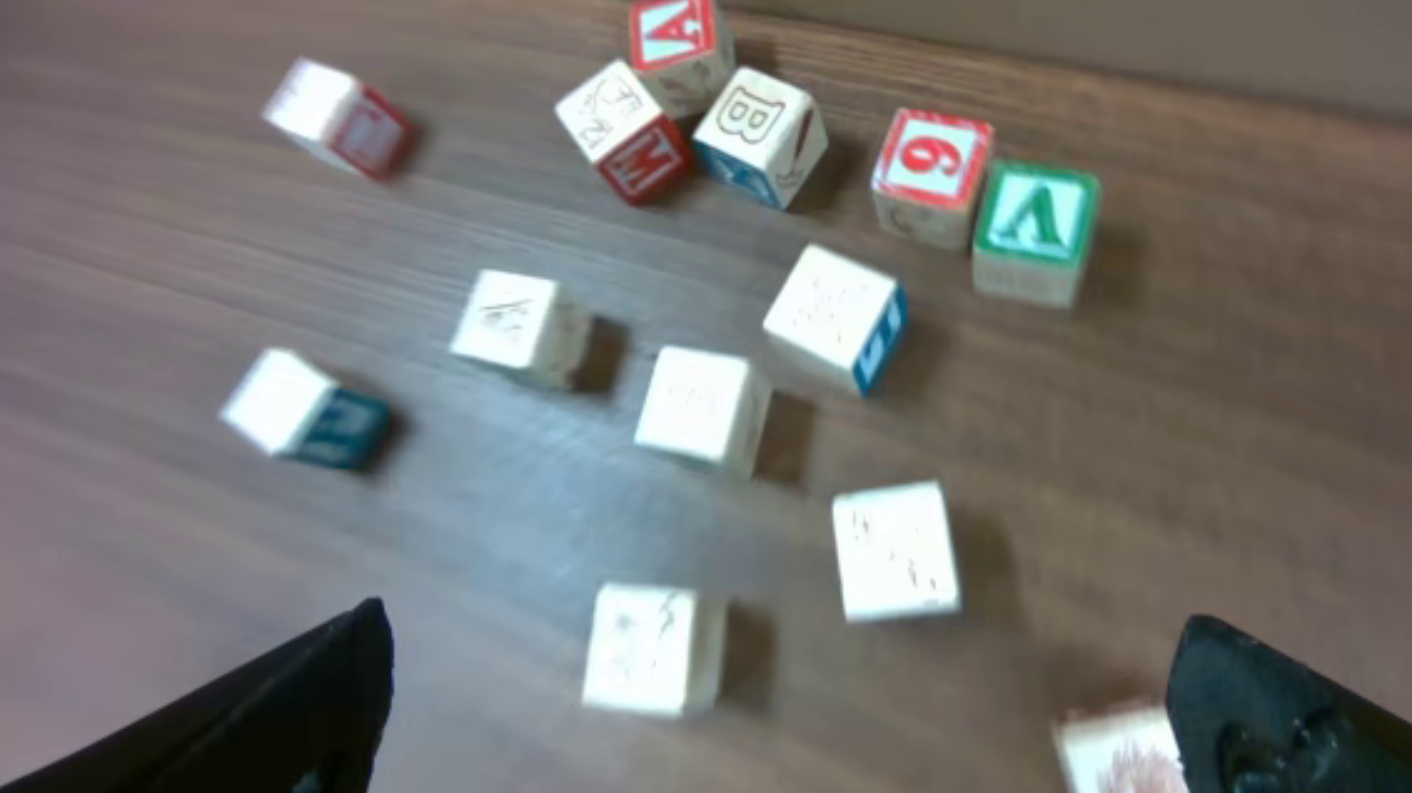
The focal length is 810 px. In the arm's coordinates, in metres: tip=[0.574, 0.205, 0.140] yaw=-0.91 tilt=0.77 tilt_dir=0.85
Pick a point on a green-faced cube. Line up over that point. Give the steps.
Green-faced cube: at (1041, 200)
Where the gripper would land: (875, 641)
Gap right in the picture ≈ 0.054 m
Gap up in the picture ≈ 0.120 m
Picture right, in the arm's axes = (cos(yaw), sin(yaw)) = (cos(-0.91), sin(-0.91)) = (0.614, -0.790)
Picture up, in the arm's axes = (-sin(yaw), cos(yaw)) = (0.790, 0.614)
Move = gap right × picture right + gap up × picture up = 0.054 × (0.614, -0.790) + 0.120 × (0.790, 0.614) = (0.128, 0.031) m
Goal = tip + move = (0.574, 0.205) + (0.128, 0.031) = (0.702, 0.236) m
Length of the move = √(0.128² + 0.031²) = 0.132 m
Lined up to begin with (within 0.02 m)? 0.132 ≥ 0.02, so no
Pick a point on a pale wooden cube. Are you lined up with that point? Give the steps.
Pale wooden cube: at (764, 130)
Where the gripper would land: (875, 641)
Gap right in the picture ≈ -0.028 m
Gap up in the picture ≈ 0.158 m
Picture right, in the arm's axes = (cos(yaw), sin(yaw)) = (cos(-0.91), sin(-0.91)) = (0.614, -0.790)
Picture up, in the arm's axes = (-sin(yaw), cos(yaw)) = (0.790, 0.614)
Move = gap right × picture right + gap up × picture up = -0.028 × (0.614, -0.790) + 0.158 × (0.790, 0.614) = (0.108, 0.119) m
Goal = tip + move = (0.574, 0.205) + (0.108, 0.119) = (0.682, 0.324) m
Length of the move = √(0.108² + 0.119²) = 0.161 m
Lined up (within 0.02 m)? 0.161 ≥ 0.02, so no
